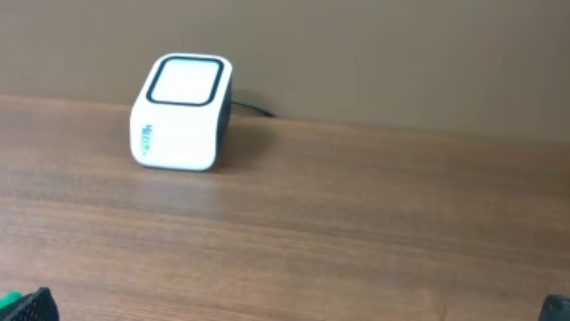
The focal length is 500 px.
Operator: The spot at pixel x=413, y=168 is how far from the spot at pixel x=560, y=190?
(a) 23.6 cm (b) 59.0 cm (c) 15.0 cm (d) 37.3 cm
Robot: c
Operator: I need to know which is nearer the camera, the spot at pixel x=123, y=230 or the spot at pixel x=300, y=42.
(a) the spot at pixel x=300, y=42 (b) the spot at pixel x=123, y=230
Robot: b
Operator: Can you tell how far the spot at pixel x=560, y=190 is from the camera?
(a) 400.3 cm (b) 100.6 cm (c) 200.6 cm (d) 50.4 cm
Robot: d
